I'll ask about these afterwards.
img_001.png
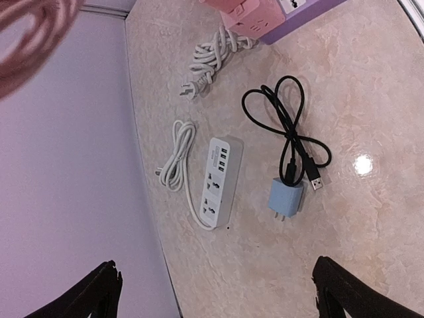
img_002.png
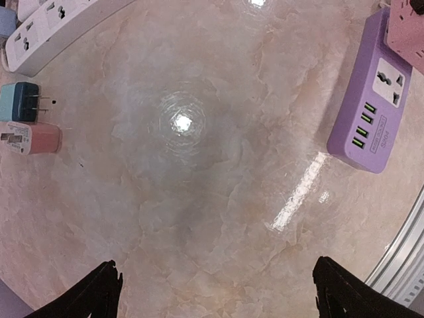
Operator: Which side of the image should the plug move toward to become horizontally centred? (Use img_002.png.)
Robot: right
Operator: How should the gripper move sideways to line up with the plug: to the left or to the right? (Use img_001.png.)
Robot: right
